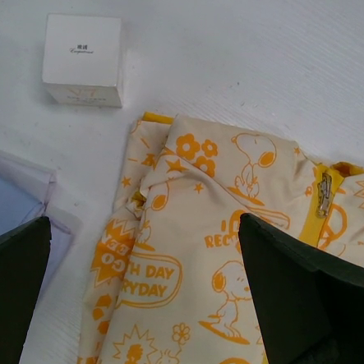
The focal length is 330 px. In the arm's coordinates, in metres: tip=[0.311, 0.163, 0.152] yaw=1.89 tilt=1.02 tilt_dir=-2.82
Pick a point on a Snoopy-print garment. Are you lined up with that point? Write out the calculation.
Snoopy-print garment: pixel (220, 243)
Going straight down, the gripper lands at: (148, 224)
Offset right in the picture ~ 0.050 m
Offset up in the picture ~ -0.013 m
Picture right, in the arm's axes = (cos(yaw), sin(yaw)) = (cos(1.89), sin(1.89)) = (-0.314, 0.949)
Picture up, in the arm's axes = (-sin(yaw), cos(yaw)) = (-0.949, -0.314)
Move = offset right * picture right + offset up * picture up = 0.050 * (-0.314, 0.949) + (-0.013) * (-0.949, -0.314) = (-0.003, 0.052) m
Goal = tip + move = (0.311, 0.163) + (-0.003, 0.052) = (0.308, 0.215) m
Length of the move = sqrt((-0.003)**2 + 0.052**2) = 0.052 m
Lined up (within 0.02 m)? 0.052 >= 0.02, so no
